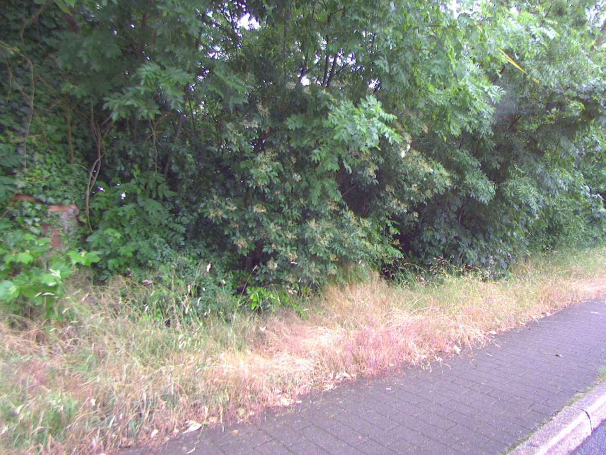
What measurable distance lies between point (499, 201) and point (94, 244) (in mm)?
7300

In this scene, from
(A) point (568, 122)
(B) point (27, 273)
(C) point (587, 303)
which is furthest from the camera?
(C) point (587, 303)

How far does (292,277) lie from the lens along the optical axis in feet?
16.1

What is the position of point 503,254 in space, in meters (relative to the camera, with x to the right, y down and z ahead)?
(4.46, 0.58, 9.62)

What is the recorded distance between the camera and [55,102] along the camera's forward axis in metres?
3.96

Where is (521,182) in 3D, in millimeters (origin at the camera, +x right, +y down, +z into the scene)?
(3378, -663, 6663)

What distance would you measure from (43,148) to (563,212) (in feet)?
38.3

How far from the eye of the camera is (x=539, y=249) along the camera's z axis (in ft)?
36.3

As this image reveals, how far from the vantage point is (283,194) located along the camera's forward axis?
5.11 meters

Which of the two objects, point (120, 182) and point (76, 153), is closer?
point (76, 153)

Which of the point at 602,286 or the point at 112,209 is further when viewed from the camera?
the point at 602,286

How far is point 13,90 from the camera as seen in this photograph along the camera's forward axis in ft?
12.1

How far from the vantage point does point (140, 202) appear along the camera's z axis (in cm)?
439

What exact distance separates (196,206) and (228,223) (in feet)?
1.27

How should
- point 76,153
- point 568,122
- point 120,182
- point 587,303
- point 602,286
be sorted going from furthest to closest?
point 602,286
point 587,303
point 568,122
point 120,182
point 76,153

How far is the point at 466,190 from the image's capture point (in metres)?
6.73

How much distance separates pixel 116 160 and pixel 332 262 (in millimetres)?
2760

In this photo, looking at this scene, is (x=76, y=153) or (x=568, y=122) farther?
(x=568, y=122)

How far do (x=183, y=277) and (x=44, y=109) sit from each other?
193cm

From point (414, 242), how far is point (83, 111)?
6.08 meters

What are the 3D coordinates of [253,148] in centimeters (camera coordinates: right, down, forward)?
(-58, -89, 514)

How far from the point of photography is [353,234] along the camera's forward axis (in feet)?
16.1

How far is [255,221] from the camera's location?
481 cm
